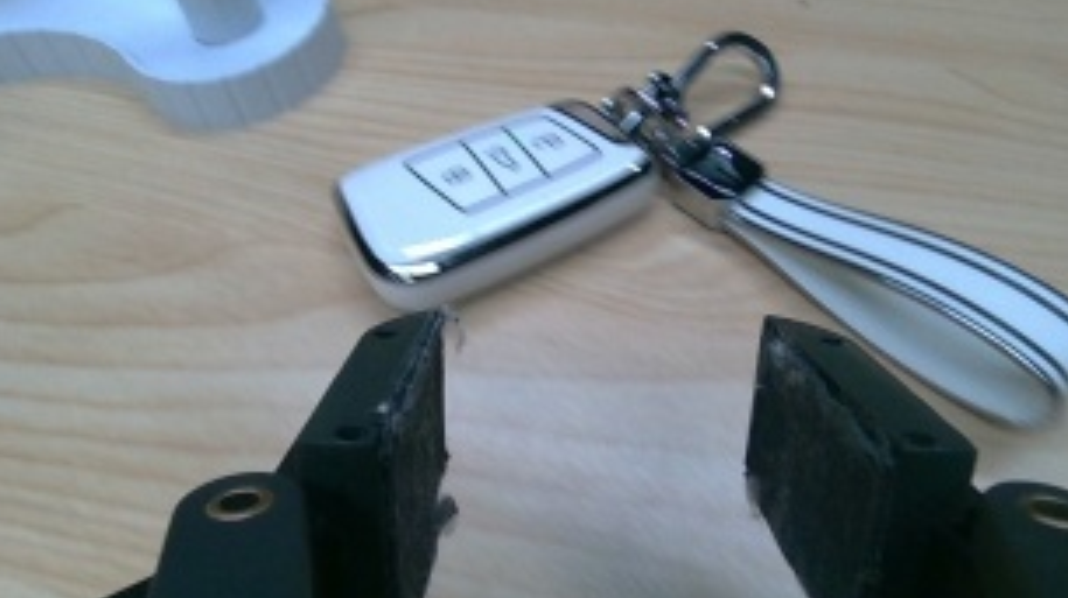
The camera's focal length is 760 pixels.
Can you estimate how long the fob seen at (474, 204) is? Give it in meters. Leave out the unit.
0.07
